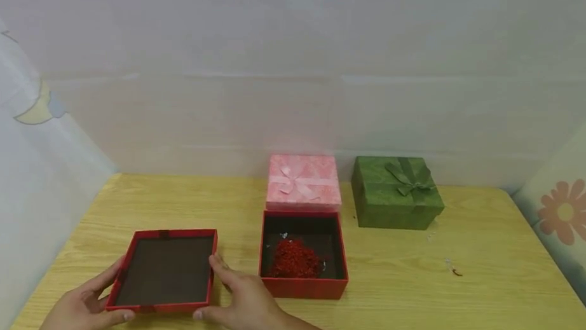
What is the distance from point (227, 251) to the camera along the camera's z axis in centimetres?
61.3

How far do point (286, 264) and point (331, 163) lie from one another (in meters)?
0.258

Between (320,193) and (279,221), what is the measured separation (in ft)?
0.397

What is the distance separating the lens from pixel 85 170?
61.1 cm

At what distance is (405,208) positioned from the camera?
1.994 feet

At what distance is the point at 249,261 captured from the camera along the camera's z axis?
1.970 ft

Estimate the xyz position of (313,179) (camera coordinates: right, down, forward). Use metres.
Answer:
(0.041, 0.033, 0.629)

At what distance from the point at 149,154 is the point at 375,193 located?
50.6cm

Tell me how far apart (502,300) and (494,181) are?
0.984 feet

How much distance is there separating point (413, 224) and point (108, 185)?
27.79 inches

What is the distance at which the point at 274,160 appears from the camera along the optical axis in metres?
0.673

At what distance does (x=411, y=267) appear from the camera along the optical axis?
609mm

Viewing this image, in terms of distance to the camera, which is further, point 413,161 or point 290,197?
point 413,161

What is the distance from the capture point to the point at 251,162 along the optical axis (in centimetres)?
71.1

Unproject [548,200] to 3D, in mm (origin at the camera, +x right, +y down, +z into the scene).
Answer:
(565, 86, 713)

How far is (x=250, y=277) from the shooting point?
44.7 centimetres

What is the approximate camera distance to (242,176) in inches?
29.35

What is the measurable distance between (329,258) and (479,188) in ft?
1.398

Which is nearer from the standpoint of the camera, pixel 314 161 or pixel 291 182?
pixel 291 182

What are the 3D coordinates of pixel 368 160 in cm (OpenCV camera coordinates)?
(16.6, -1.1, 68.2)
